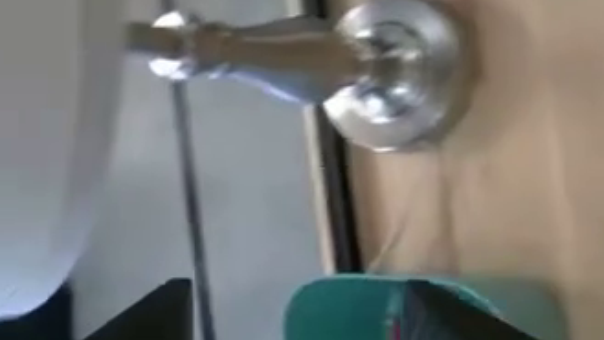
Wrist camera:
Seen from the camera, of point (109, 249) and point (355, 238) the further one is point (109, 249).
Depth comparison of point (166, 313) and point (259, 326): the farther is point (259, 326).
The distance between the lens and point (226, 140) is 2029 mm.
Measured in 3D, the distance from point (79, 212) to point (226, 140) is 1851 mm.
